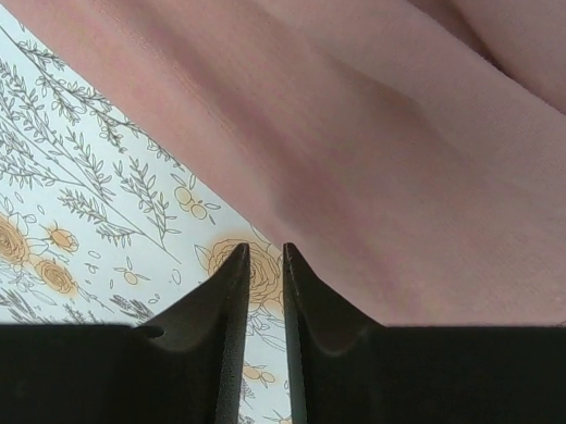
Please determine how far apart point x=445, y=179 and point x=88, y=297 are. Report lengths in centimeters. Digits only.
23

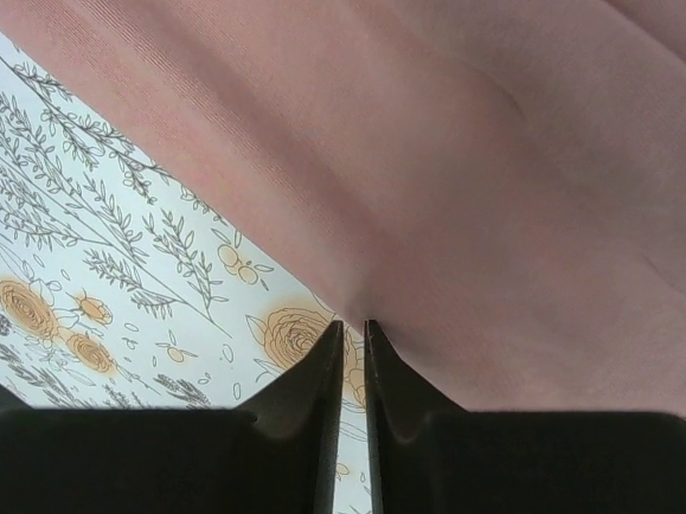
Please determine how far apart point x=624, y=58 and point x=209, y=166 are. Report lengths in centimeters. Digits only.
12

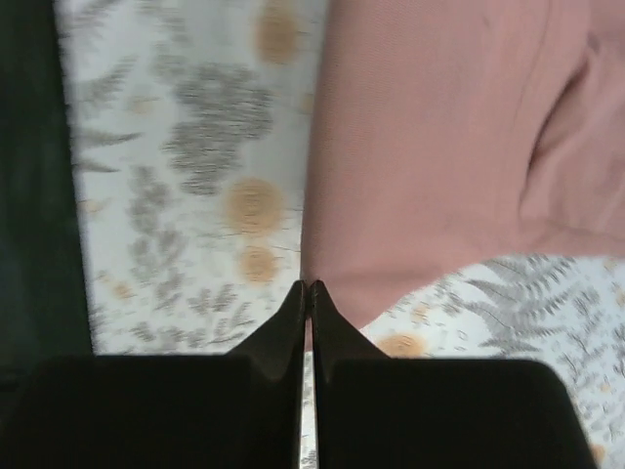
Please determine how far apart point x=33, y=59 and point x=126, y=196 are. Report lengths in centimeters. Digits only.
9

